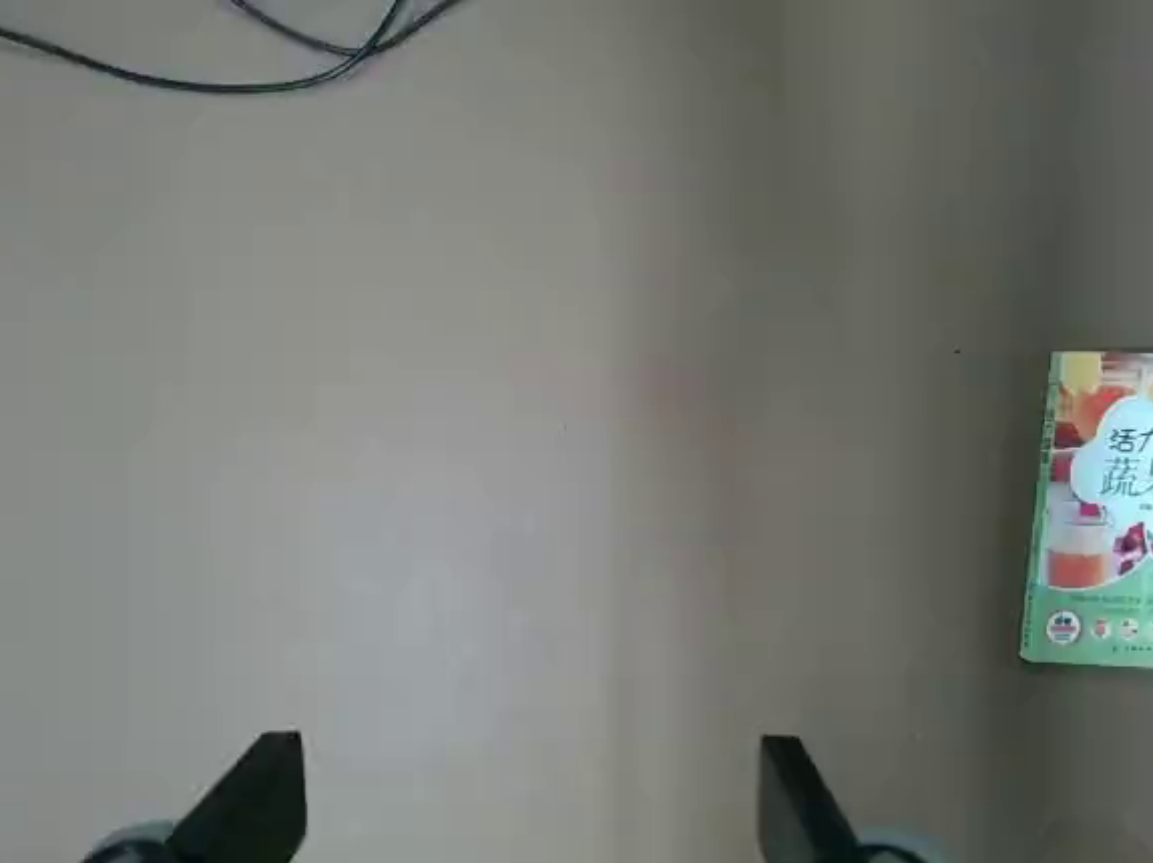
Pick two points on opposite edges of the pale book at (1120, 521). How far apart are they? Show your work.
Real span ≈ 24.0 cm
Endpoints: (1117, 665), (1124, 352)
Span in pixels = √((1124 - 1117)² + (665 - 352)²) = 313 px
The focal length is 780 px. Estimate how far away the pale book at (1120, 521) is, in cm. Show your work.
Depth = focal length × real span / span in pixels = 780 × 24.0 / 313 = 59.8 cm
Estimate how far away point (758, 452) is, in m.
0.59
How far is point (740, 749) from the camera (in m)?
0.62
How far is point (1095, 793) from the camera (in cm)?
62.9
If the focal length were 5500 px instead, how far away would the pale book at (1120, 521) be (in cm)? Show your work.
Depth = focal length × real span / span in pixels = 5500 × 24.0 / 313 = 421.7 cm
